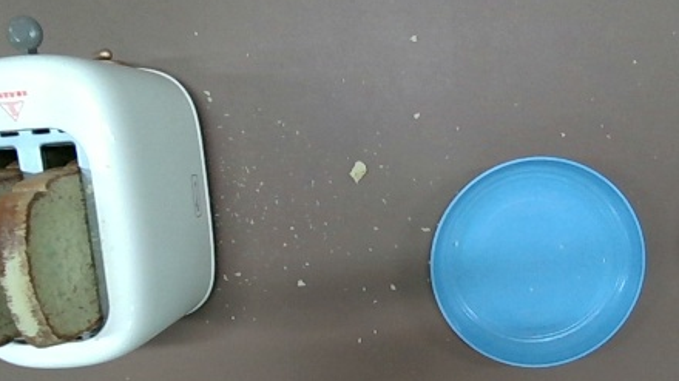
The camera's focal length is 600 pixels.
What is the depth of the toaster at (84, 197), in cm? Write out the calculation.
Physical size ≈ 24.0 cm
Edge pixels: (34, 23), (129, 351)
Size in pixels = √((129 − 34)² + (351 − 23)²) = 341 px
Distance = focal length × physical size ÷ size in pixels = 600 × 24.0 ÷ 341 = 42.2 cm
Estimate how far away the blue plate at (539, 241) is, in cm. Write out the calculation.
Physical size ≈ 19.9 cm
Edge pixels: (431, 262), (644, 262)
Size in pixels = 644 − 431 = 213 px
Distance = focal length × physical size ÷ size in pixels = 600 × 19.9 ÷ 213 = 56.1 cm
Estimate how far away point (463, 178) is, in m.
0.57
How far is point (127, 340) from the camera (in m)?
0.43
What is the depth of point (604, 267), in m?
0.57
